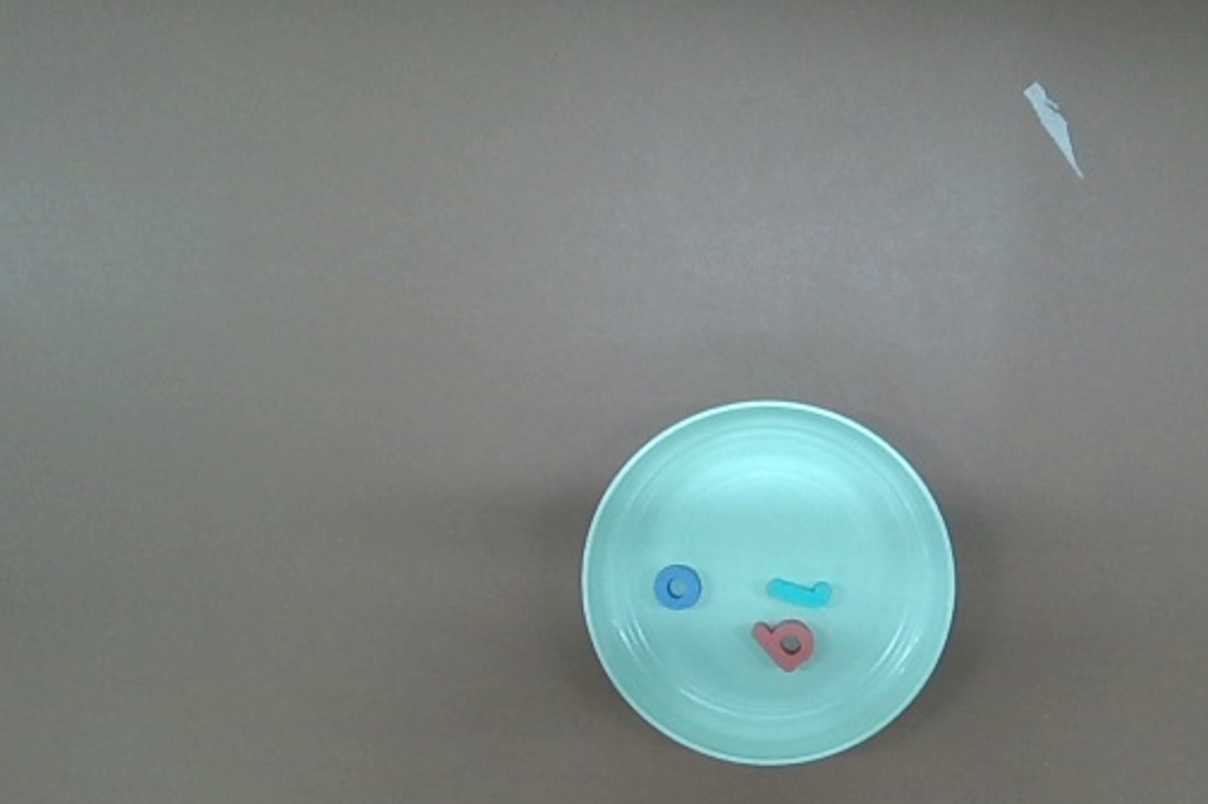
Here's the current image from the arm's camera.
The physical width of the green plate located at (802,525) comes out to 19.7 centimetres.
